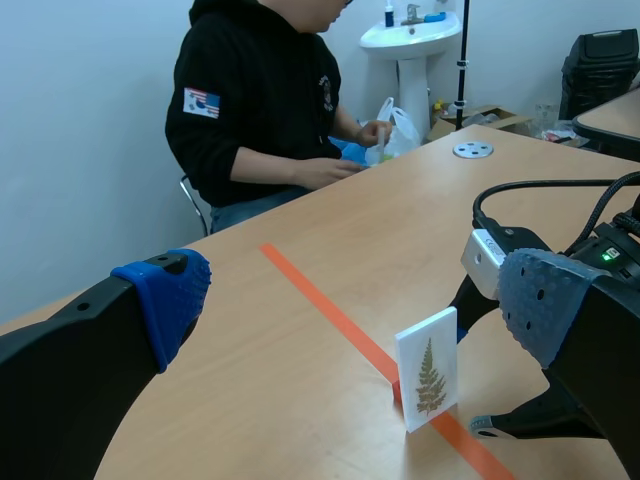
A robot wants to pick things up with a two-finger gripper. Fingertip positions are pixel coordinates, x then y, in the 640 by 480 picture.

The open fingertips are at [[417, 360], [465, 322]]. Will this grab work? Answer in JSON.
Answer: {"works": false, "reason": "finger_hits_object"}

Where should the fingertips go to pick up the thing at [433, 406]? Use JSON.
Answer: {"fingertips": [[393, 375], [468, 337]]}

